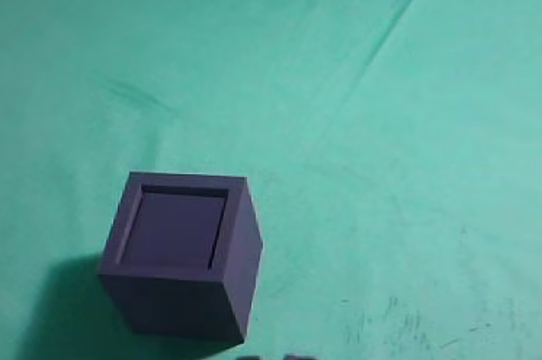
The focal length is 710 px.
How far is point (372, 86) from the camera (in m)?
0.611
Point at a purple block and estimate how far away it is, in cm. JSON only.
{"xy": [179, 263], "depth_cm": 43.4}
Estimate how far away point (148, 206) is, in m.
0.463
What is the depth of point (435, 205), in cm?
53.1
